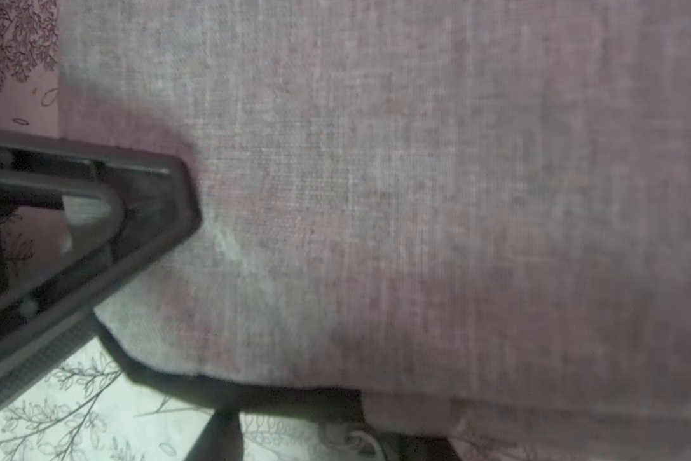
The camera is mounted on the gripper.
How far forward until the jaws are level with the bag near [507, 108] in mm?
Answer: About 9 millimetres.
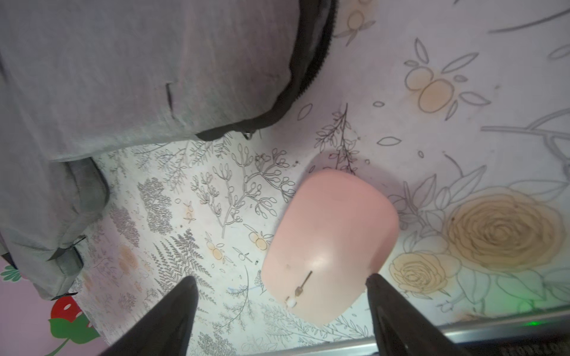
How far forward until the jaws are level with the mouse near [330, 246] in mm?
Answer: About 18 millimetres.
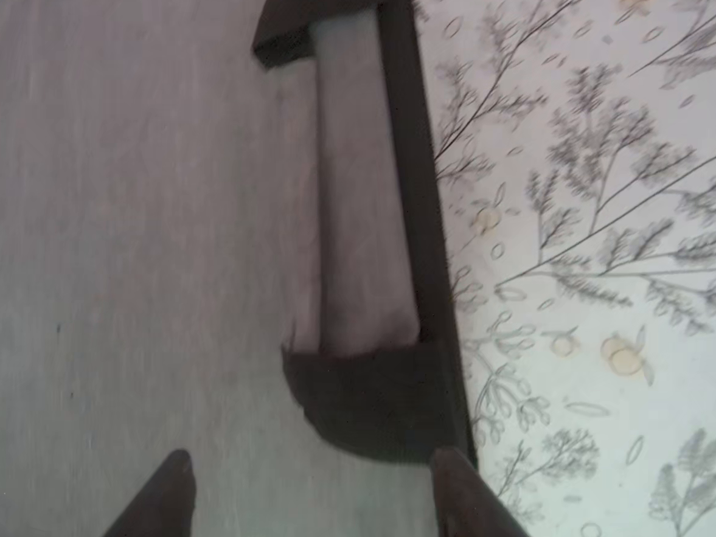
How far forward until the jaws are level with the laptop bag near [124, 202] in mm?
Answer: About 125 millimetres.
